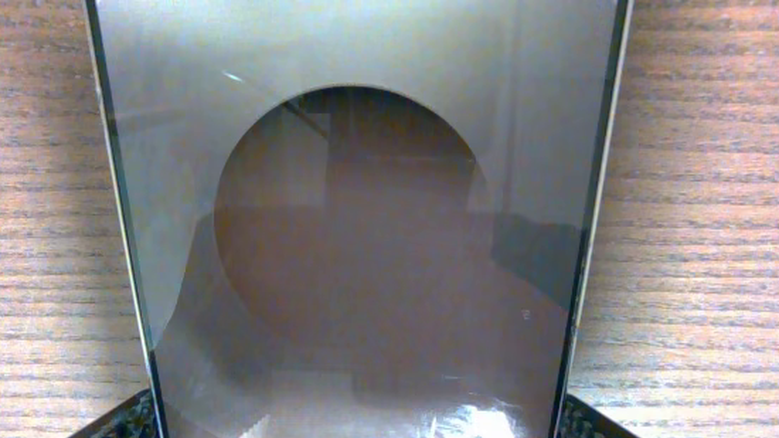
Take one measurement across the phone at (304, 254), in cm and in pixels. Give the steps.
True span ≈ 7.9 cm
Endpoints: (128, 254), (589, 254)
Apparent span = 589 - 128 = 461 px
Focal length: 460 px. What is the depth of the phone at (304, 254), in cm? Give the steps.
Depth = focal length × true span / apparent span = 460 × 7.9 / 461 = 7.9 cm
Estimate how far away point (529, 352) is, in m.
0.084
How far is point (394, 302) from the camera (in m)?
0.081
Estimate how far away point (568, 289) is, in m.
0.080
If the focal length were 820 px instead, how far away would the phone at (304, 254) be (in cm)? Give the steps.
Depth = focal length × true span / apparent span = 820 × 7.9 / 461 = 14.1 cm
